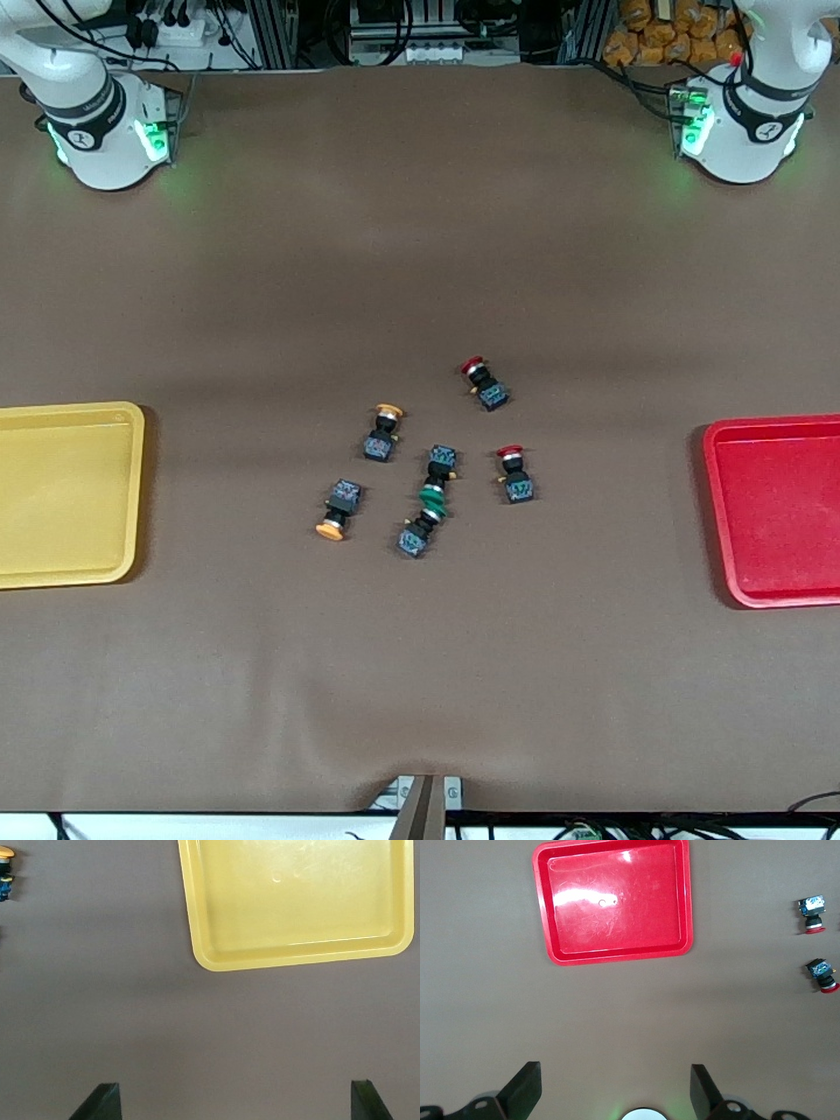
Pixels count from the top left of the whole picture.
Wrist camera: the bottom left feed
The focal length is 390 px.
distance gripper fingertips→the yellow tray at pixel <194, 933>? [mm]
=> Around 439 mm
